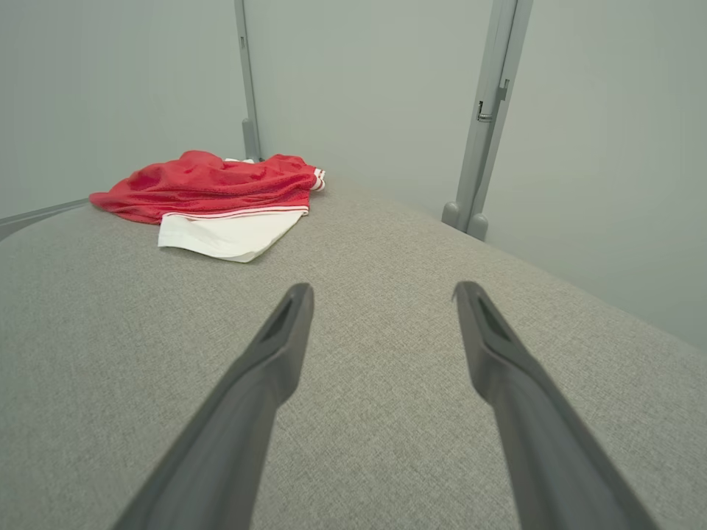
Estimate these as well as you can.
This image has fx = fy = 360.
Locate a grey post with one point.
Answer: [489, 110]
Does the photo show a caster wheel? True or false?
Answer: False
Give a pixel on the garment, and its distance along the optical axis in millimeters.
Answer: [216, 192], 426 millimeters
